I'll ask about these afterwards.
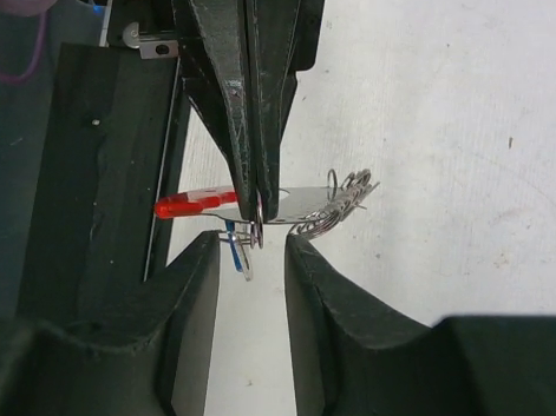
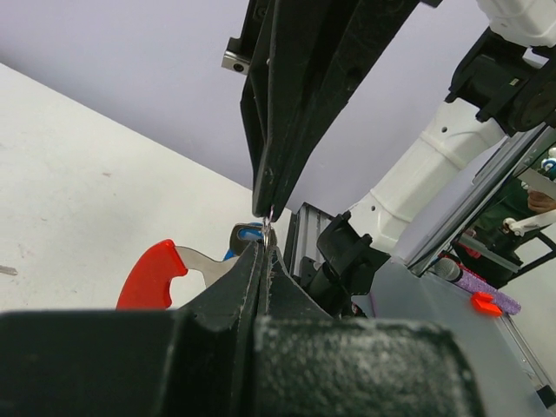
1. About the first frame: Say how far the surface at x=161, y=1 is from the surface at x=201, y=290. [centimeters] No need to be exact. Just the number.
14
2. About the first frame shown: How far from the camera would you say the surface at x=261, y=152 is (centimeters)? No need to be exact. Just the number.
16
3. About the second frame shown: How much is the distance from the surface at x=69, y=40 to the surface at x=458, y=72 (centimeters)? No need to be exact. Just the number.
71
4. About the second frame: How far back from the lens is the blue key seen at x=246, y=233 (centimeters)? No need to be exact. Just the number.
18
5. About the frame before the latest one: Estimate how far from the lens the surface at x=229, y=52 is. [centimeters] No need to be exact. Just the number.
15
